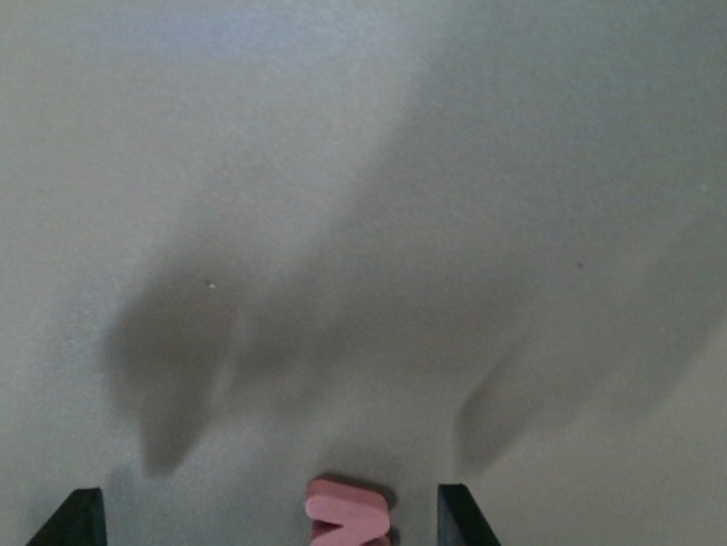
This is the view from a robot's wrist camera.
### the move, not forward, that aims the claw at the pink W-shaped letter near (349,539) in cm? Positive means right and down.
+2.2, +1.2

